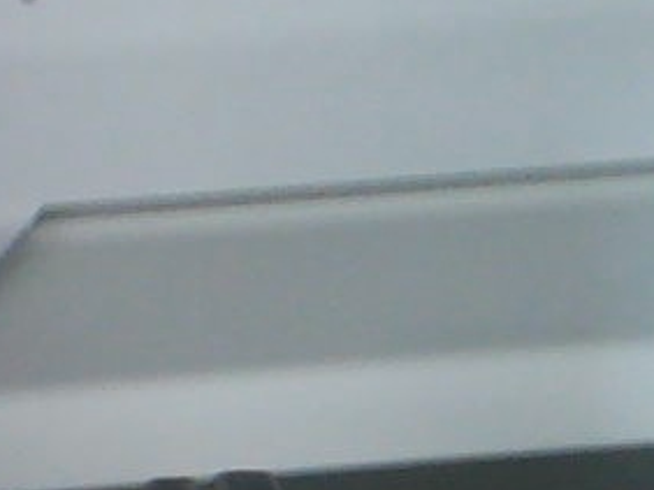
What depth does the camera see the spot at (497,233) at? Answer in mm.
890
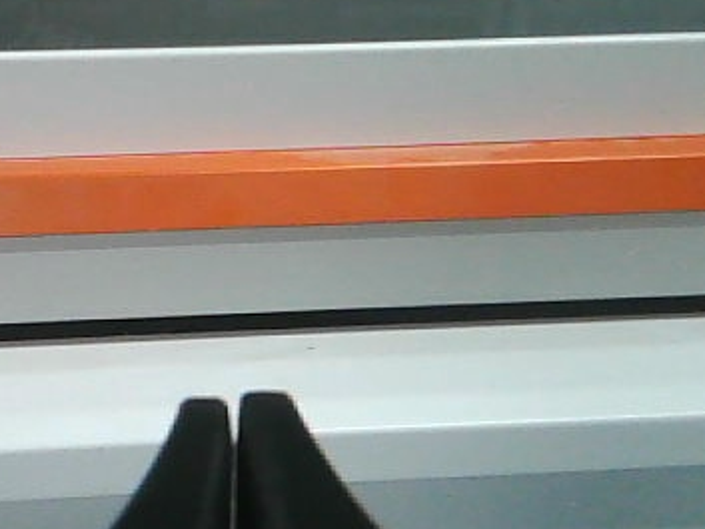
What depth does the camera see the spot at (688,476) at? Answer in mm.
354
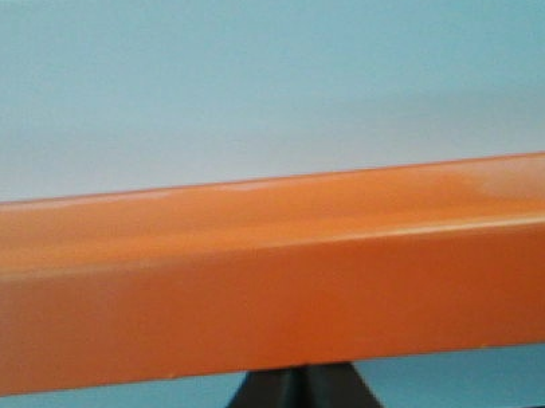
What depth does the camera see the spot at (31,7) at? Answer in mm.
120
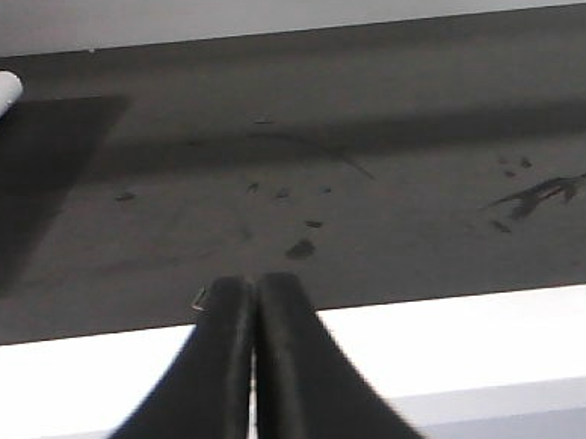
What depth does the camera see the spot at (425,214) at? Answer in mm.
529
